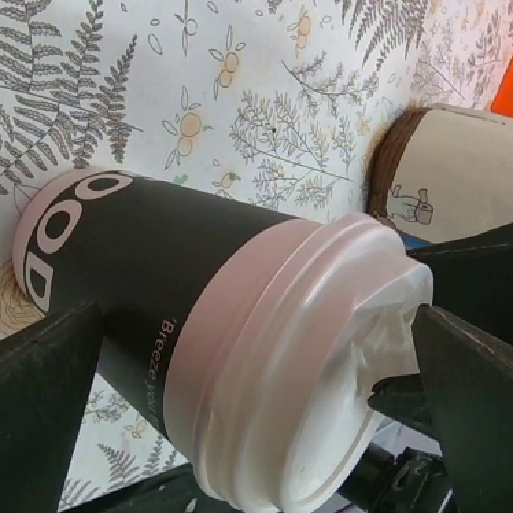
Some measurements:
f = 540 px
Question: Do we move right or left to line up with the cup located at (177, 287)? Tell me briefly.
Answer: Left for the cup located at (177, 287).

